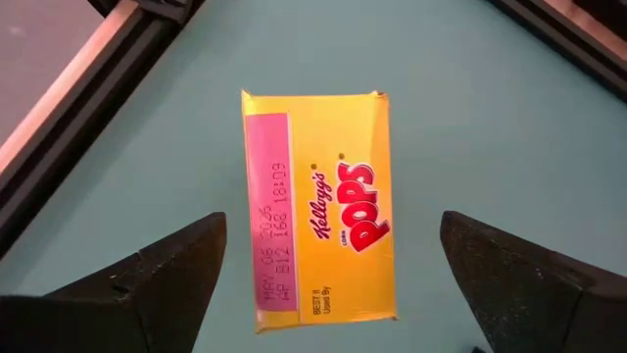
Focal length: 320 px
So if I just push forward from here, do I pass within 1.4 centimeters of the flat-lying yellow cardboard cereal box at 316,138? no
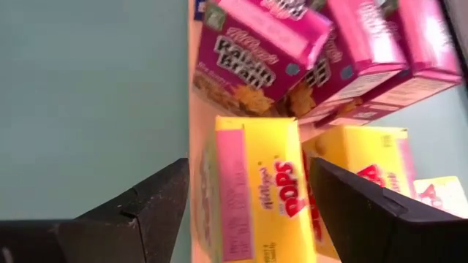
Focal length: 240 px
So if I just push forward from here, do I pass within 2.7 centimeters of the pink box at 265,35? no
